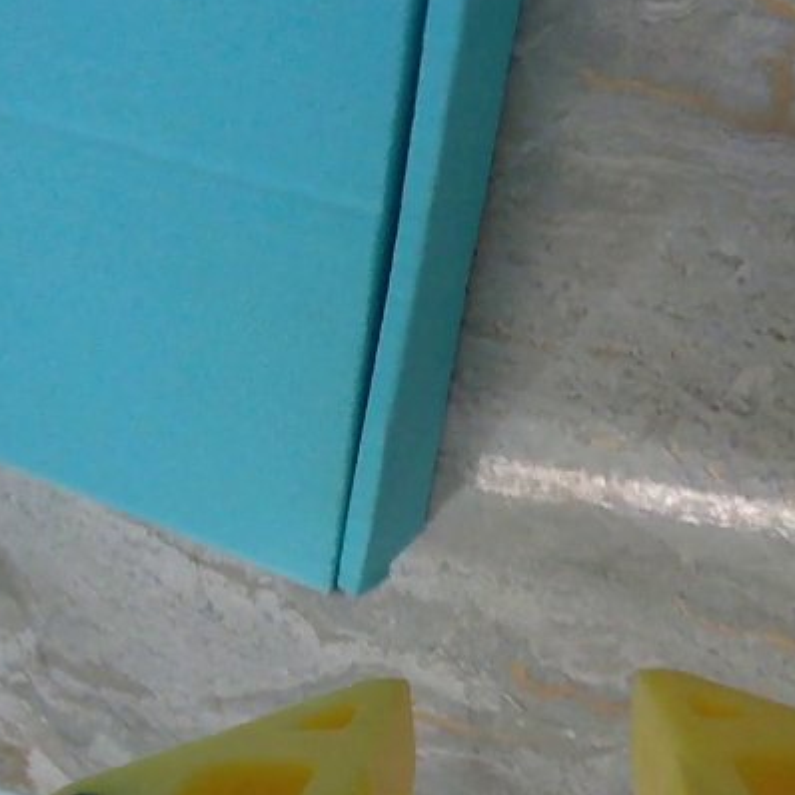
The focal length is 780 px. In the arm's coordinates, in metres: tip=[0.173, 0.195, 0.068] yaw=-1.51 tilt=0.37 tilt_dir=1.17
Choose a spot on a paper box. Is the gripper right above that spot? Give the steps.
Paper box: pixel (130, 194)
Going straight down, the gripper lands at: (620, 527)
Offset right in the image ≈ -0.072 m
Offset up in the image ≈ 0.061 m
Image right, in the arm's axes = (cos(yaw), sin(yaw)) = (cos(-1.51), sin(-1.51)) = (0.061, -0.998)
Image up, in the arm's axes = (-sin(yaw), cos(yaw)) = (0.998, 0.061)
Move = offset right · image right + offset up · image up = -0.072 · (0.061, -0.998) + 0.061 · (0.998, 0.061) = (0.056, 0.076) m
New position = tip + move = (0.173, 0.195) + (0.056, 0.076) = (0.229, 0.271) m
Length of the move = √(0.056² + 0.076²) = 0.094 m
Lined up (within 0.02 m)? 0.094 ≥ 0.02, so no
